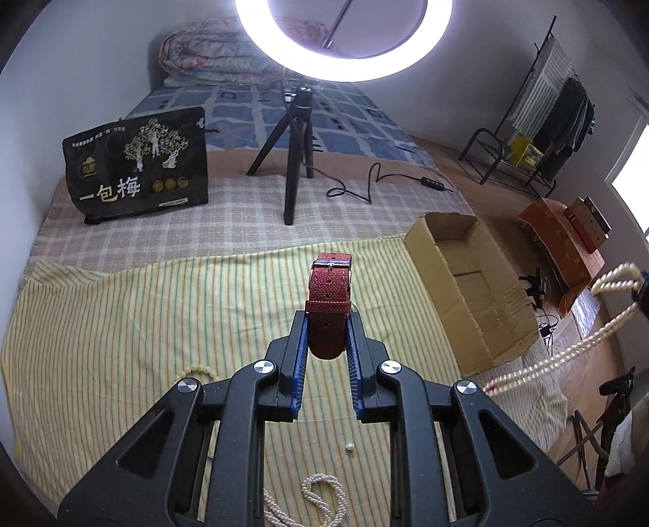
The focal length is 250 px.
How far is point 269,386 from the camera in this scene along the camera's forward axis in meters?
0.073

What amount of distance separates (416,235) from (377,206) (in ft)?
0.378

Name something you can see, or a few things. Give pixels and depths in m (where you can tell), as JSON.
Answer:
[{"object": "ring light tripod", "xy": [298, 161]}, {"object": "loose pearl", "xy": [350, 447], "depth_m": 0.201}, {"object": "bead bracelet", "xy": [195, 369]}, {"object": "red woven watch strap", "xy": [329, 289], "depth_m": 0.117}, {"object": "black bag", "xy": [138, 166], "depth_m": 0.260}, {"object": "open cardboard box", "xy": [483, 291], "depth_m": 0.387}]

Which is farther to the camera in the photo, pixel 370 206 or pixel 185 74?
pixel 185 74

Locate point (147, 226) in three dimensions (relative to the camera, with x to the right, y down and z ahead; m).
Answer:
(-0.260, -0.043, 0.298)

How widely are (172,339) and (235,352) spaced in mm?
74

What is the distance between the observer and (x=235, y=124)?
0.554 metres

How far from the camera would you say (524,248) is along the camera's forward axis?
1.230 m

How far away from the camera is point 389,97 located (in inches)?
57.50

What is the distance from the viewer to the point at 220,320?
10.05 inches

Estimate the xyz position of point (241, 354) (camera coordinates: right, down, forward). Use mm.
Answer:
(-88, 105, 241)

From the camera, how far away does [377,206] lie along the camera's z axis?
1.500 feet

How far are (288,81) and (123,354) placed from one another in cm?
107.3

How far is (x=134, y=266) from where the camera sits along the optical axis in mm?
257

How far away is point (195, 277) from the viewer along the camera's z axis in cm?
27.6

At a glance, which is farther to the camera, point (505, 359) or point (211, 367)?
point (505, 359)

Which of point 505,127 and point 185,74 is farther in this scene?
point 505,127

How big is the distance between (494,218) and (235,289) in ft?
5.238
